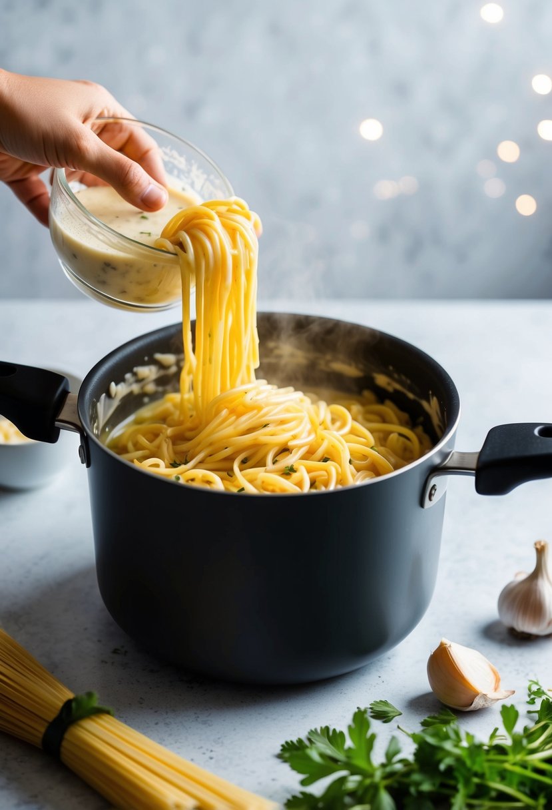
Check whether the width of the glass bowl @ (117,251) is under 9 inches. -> yes
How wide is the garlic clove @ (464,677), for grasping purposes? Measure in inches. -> 1.2
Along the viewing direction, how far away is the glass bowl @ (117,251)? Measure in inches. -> 26.7
